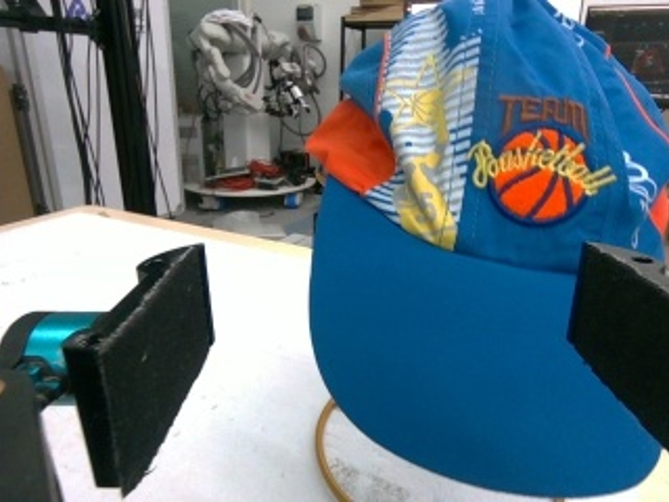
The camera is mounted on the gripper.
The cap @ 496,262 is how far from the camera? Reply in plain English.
The camera sees the cap @ 496,262 at a depth of 159 mm.
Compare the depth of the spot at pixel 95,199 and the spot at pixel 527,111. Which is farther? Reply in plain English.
Given the spot at pixel 95,199 and the spot at pixel 527,111, the farther one from the lens is the spot at pixel 95,199.
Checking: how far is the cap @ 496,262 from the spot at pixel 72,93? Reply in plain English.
The 3D distance between the cap @ 496,262 and the spot at pixel 72,93 comes to 1471 mm.
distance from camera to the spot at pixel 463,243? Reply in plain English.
Along the camera's viewing axis, the spot at pixel 463,243 is 160 mm out.
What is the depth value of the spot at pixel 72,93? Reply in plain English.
From where the picture was taken, the spot at pixel 72,93 is about 1302 mm away.
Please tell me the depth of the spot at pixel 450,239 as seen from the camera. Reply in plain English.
The spot at pixel 450,239 has a depth from the camera of 161 mm.
